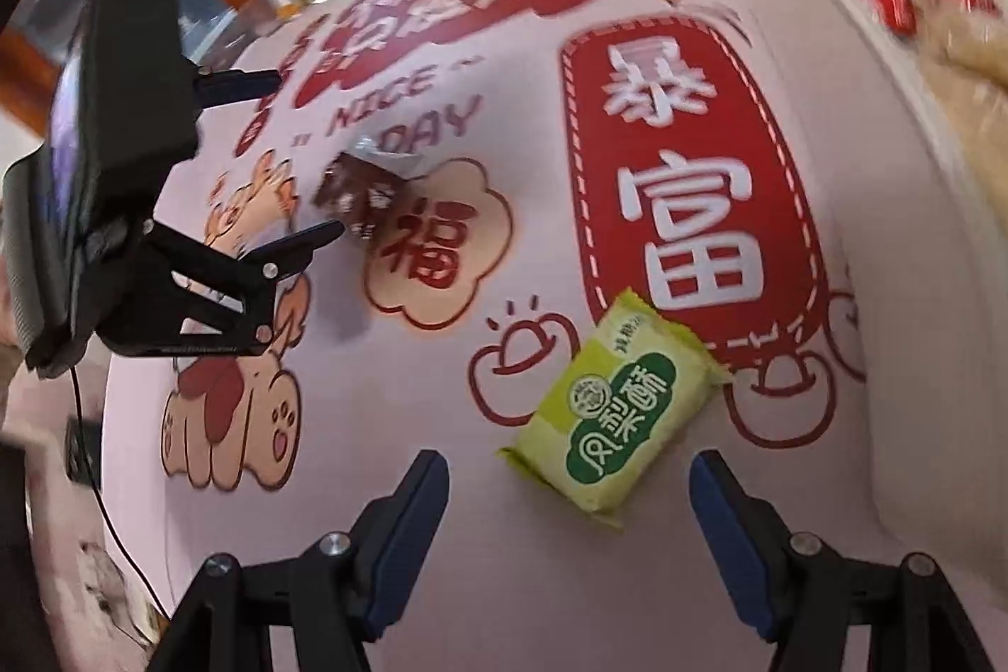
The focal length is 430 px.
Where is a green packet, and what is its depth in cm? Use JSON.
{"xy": [644, 374], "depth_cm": 12.3}
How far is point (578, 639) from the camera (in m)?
0.120
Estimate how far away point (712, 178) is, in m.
0.154
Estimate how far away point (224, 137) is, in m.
0.335
